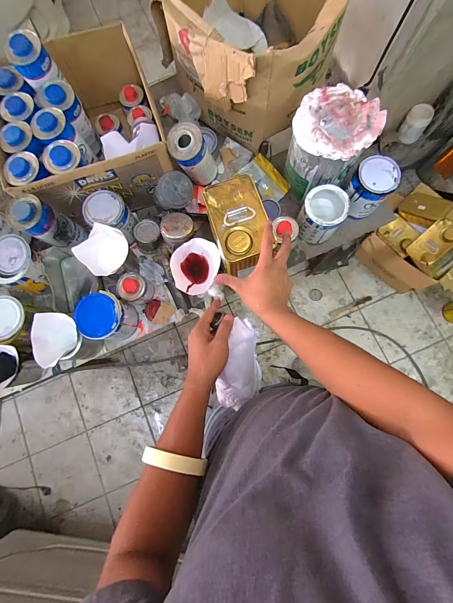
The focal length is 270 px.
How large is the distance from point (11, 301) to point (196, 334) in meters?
0.461

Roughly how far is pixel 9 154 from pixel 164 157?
359mm

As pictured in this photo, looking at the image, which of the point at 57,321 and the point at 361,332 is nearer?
the point at 57,321

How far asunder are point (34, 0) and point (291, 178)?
1.939 m

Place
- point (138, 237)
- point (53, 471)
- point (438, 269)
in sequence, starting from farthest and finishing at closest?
point (53, 471)
point (438, 269)
point (138, 237)

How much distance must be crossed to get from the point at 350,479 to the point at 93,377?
1.466 m

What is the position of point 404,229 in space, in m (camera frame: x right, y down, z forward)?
(0.764, -0.313, 1.176)

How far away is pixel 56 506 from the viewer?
1380mm

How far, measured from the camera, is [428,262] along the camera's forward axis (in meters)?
1.048

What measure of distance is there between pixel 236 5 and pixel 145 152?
632 millimetres

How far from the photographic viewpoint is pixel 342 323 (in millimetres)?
1447

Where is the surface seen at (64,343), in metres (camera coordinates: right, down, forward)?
(-0.394, 0.101, 0.651)

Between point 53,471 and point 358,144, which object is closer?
point 358,144

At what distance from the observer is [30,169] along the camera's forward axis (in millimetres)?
601

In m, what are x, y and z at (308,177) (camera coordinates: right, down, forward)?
(0.199, -0.304, 0.656)

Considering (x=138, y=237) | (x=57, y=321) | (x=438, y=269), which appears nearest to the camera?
(x=57, y=321)

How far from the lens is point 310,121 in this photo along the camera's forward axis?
57.1 centimetres

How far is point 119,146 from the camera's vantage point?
0.696 m

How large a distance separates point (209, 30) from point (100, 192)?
43.4cm

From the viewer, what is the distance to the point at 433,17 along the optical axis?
2.705 ft

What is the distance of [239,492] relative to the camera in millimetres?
281

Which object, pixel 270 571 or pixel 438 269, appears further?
pixel 438 269

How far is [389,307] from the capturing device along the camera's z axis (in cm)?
144.9
